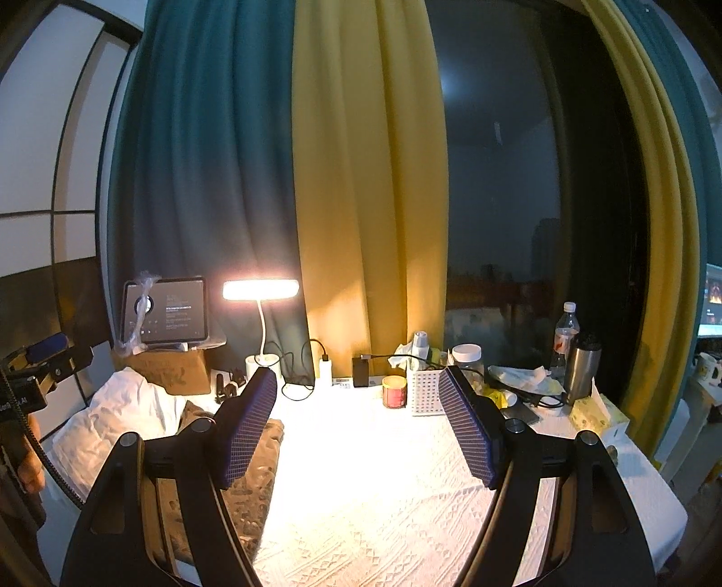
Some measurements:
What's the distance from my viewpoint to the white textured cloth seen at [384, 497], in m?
approx. 0.345 metres
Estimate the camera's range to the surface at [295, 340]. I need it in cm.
approx. 68.8 centimetres
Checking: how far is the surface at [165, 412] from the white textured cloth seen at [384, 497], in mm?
approx. 471 millimetres
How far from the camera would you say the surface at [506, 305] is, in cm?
approx. 85.6 centimetres
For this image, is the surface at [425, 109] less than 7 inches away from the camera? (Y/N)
N
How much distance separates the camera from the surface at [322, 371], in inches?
approx. 25.5 inches
